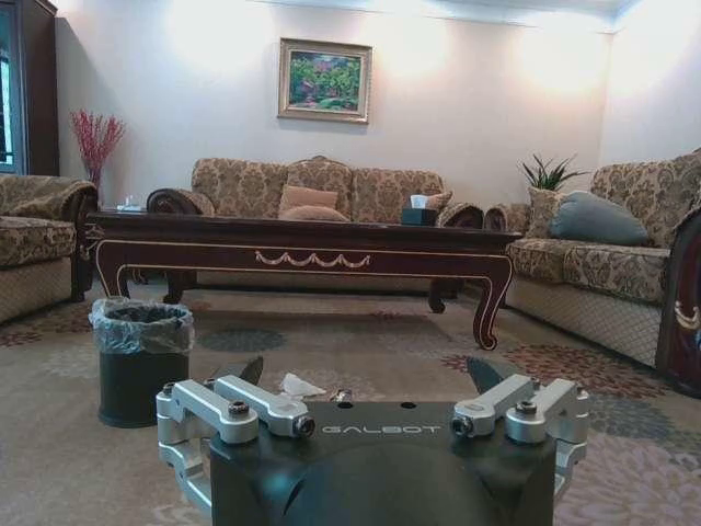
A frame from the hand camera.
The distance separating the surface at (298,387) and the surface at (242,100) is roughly 3.06 m.
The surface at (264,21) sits 3.60 m from the camera.
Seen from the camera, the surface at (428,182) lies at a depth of 3.57 m.
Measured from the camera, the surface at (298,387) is 1.28 m away.
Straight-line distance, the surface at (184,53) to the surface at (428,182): 2.32 m.
